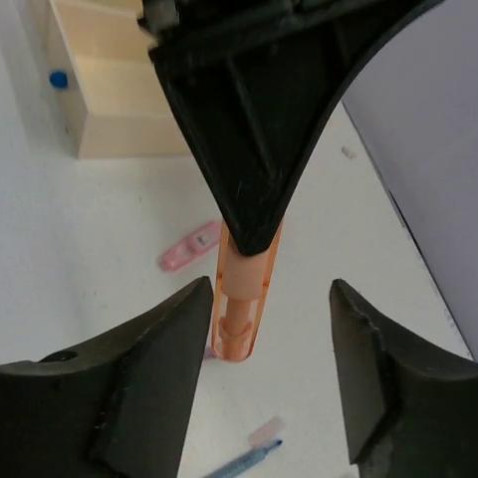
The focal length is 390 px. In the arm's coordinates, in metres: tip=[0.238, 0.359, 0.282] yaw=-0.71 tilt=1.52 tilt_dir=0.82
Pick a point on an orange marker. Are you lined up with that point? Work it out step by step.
Orange marker: at (242, 283)
Where the gripper would land if lowered vertically: (219, 328)
Error right in the image ~ 0.000 m
Error up in the image ~ 0.014 m
Image right, in the arm's axes = (cos(yaw), sin(yaw)) = (cos(-0.71), sin(-0.71)) = (0.758, -0.652)
Image up, in the arm's axes = (-sin(yaw), cos(yaw)) = (0.652, 0.758)
Move = error right * image right + error up * image up = 0.000 * (0.758, -0.652) + 0.014 * (0.652, 0.758) = (0.009, 0.011) m
Target = tip + move = (0.238, 0.359) + (0.009, 0.011) = (0.247, 0.370) m
Length of the move = sqrt(0.009**2 + 0.011**2) = 0.014 m
Lined up (within 0.02 m)? 0.014 < 0.02, so yes
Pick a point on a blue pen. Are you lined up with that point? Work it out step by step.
Blue pen: at (247, 462)
Where the gripper would land if lowered vertically: (219, 328)
Error right in the image ~ 0.121 m
Error up in the image ~ -0.030 m
Image right, in the arm's axes = (cos(yaw), sin(yaw)) = (cos(-0.71), sin(-0.71)) = (0.758, -0.652)
Image up, in the arm's axes = (-sin(yaw), cos(yaw)) = (0.652, 0.758)
Move = error right * image right + error up * image up = 0.121 * (0.758, -0.652) + (-0.030) * (0.652, 0.758) = (0.072, -0.102) m
Target = tip + move = (0.238, 0.359) + (0.072, -0.102) = (0.310, 0.257) m
Length of the move = sqrt(0.072**2 + (-0.102)**2) = 0.125 m
Lined up (within 0.02 m)? 0.125 >= 0.02, so no
